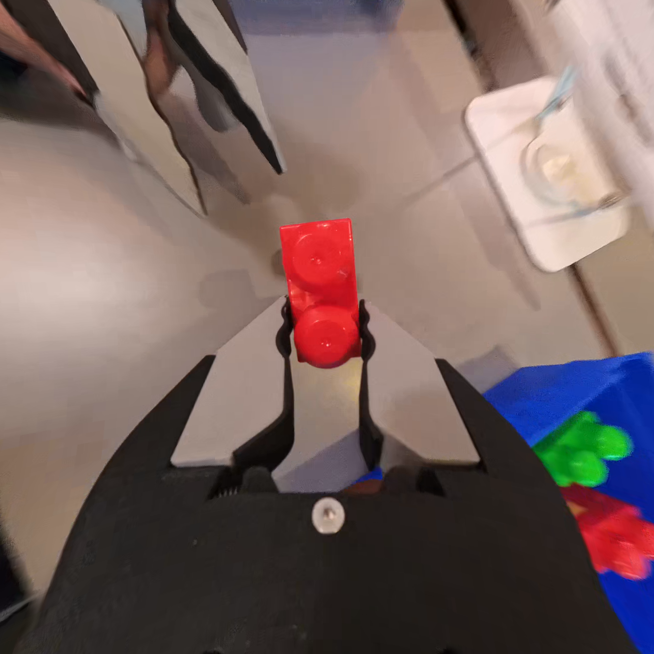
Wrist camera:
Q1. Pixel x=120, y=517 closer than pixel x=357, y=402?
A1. yes

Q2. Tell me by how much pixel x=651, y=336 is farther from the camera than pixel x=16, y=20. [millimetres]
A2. 235 millimeters

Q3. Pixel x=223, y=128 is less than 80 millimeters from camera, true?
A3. no

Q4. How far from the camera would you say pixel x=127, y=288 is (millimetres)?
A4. 225 millimeters

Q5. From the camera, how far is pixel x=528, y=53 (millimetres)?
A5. 361 millimeters

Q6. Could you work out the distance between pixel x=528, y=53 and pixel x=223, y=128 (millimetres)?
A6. 431 millimeters

